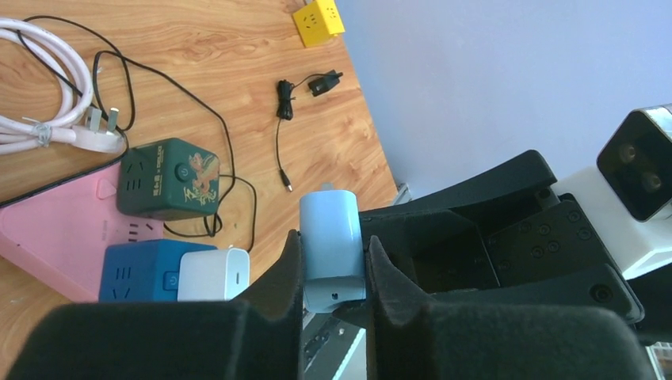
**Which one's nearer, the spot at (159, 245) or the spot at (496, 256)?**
spot at (496, 256)

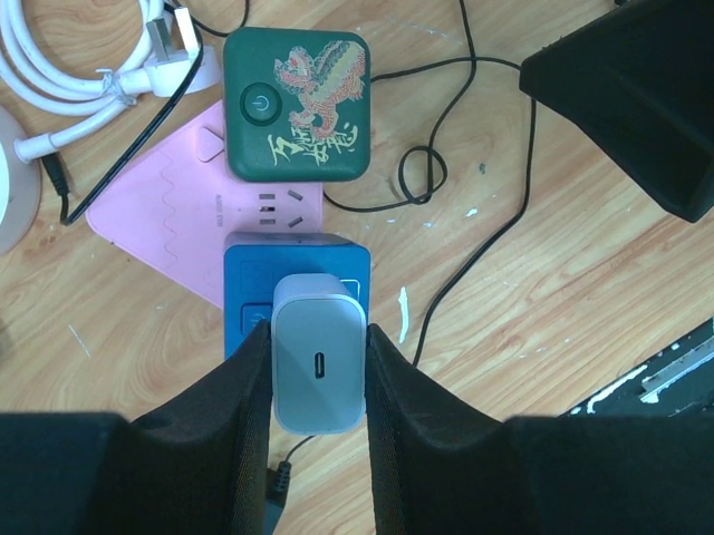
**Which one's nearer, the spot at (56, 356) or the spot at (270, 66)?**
spot at (270, 66)

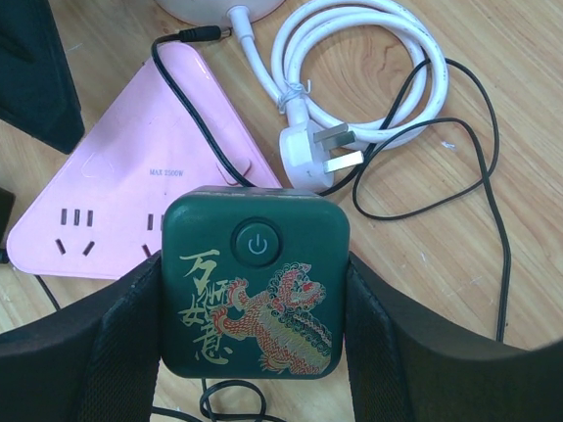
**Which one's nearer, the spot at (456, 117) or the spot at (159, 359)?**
spot at (159, 359)

